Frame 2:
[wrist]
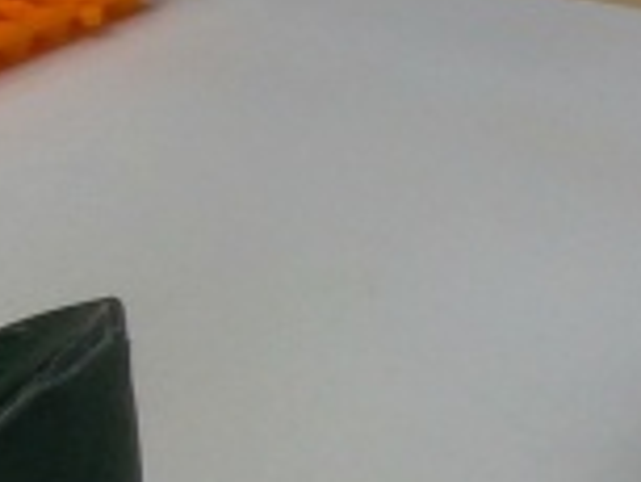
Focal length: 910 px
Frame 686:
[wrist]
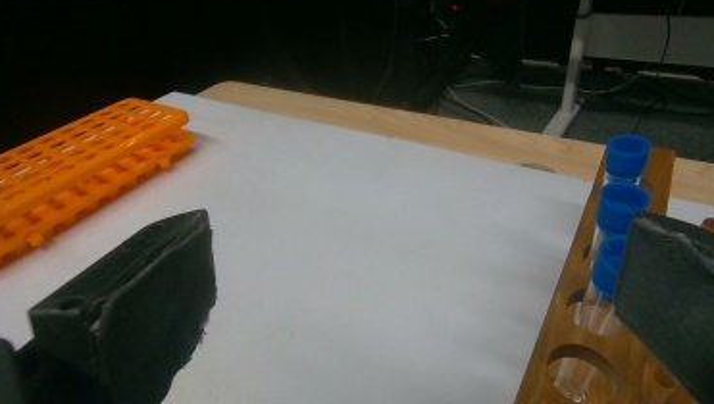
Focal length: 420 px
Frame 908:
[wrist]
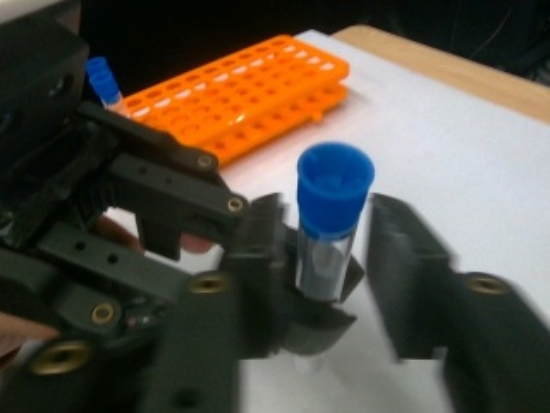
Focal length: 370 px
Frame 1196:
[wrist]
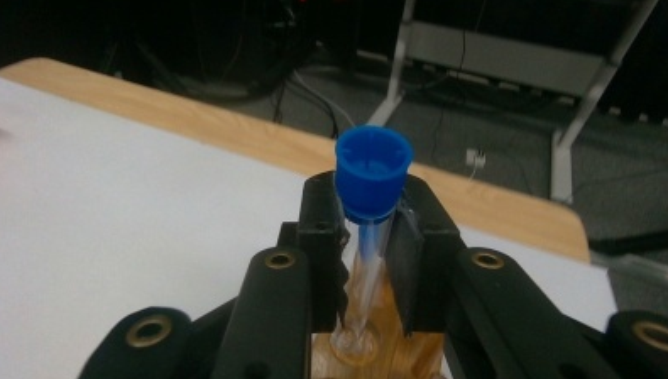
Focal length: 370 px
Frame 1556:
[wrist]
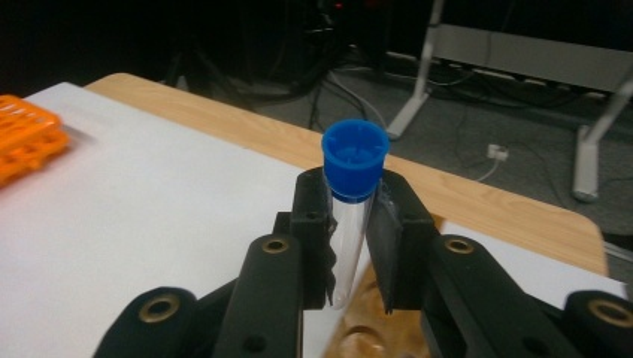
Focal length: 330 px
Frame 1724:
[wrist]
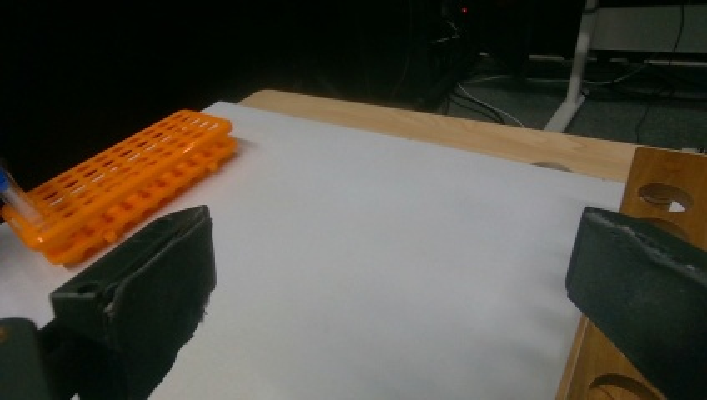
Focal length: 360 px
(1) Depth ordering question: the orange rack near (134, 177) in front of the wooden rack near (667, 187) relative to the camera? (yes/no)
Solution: No.
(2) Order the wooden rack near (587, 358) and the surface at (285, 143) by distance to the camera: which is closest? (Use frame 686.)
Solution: It looks like the wooden rack near (587, 358) is nearer.
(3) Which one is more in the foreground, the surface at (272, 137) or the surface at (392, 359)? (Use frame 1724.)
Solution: Pretty sure it's the surface at (392, 359).
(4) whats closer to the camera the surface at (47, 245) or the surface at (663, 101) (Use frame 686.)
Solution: Going with the surface at (47, 245).
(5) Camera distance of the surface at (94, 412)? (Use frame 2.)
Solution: It's 3.2 in away.
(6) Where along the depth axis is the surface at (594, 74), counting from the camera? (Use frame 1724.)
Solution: About 67.1 in from the camera.
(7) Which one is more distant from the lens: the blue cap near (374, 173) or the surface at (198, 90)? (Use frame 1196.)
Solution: The surface at (198, 90), it's more distant.
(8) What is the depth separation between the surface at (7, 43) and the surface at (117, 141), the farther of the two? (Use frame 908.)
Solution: Looks like 1.4 in.
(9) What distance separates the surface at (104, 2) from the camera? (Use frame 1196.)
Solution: Approximately 51.8 in.
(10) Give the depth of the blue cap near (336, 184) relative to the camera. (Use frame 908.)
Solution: Roughly 2.8 in from the viewpoint.
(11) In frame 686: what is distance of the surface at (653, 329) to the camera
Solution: Its depth is about 2.9 in.
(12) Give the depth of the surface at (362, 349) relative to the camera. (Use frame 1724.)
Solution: Roughly 9.6 in from the viewpoint.
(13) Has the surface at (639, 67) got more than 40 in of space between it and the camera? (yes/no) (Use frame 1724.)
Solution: Yes.
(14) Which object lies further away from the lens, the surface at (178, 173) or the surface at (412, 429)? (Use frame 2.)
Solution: the surface at (178, 173)
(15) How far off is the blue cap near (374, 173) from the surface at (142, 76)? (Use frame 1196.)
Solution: Estimated: 67.3 in.
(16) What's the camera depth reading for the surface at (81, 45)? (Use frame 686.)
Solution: Estimated at 40.2 in.
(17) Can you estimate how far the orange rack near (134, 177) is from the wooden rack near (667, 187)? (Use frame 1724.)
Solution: Around 18.0 in, point to point.
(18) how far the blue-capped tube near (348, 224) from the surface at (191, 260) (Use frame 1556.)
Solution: Approximately 10.0 in.
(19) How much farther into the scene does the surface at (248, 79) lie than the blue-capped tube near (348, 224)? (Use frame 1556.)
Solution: 59.9 in, approximately.
